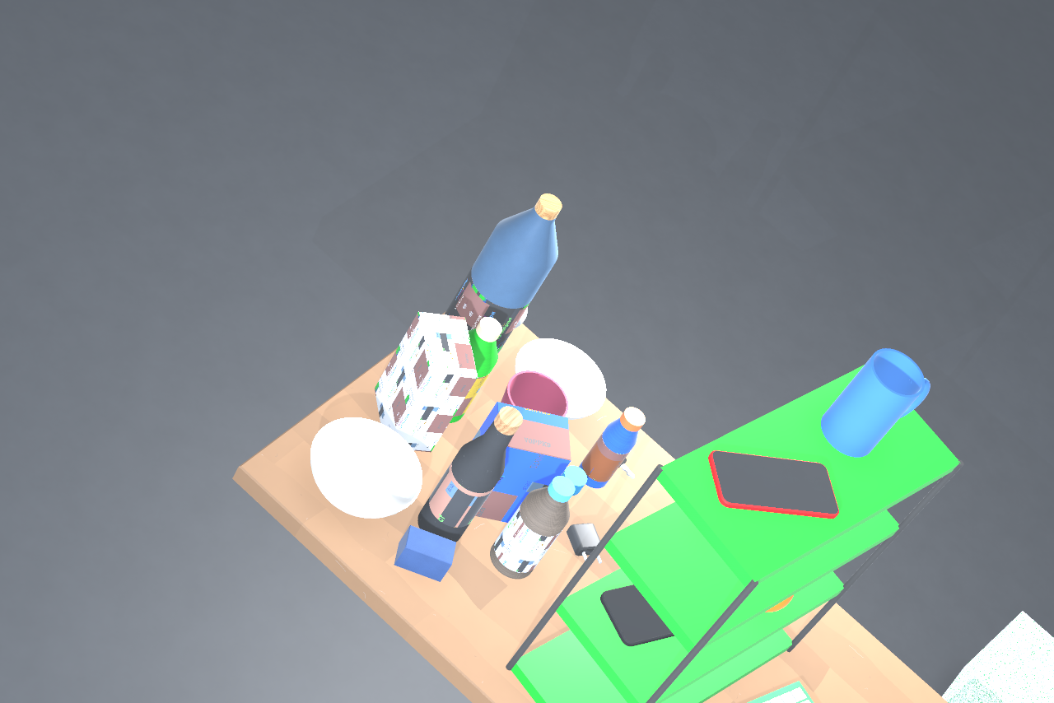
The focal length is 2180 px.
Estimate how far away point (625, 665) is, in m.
2.497
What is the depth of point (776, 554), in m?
2.316
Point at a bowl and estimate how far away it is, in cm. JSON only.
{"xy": [566, 373], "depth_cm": 295.7}
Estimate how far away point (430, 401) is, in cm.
269.5
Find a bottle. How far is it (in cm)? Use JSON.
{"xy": [469, 478], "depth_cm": 260.3}
